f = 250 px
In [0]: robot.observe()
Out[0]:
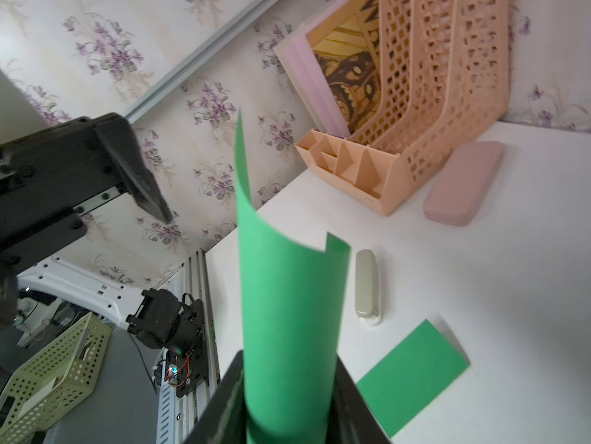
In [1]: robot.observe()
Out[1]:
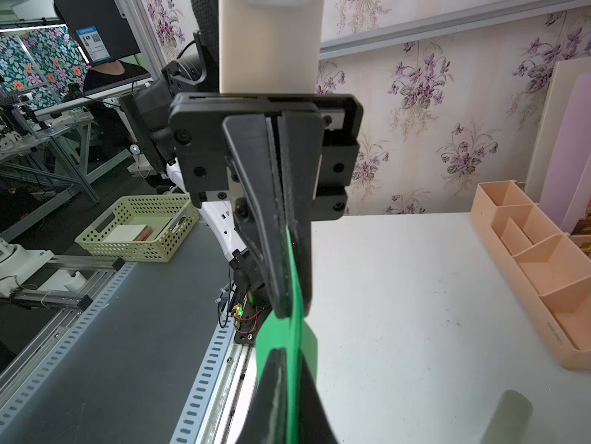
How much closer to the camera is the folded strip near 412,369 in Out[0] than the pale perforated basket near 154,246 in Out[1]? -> 364 millimeters
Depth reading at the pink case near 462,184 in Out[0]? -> ~405 millimeters
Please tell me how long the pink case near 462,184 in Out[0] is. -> ~162 millimeters
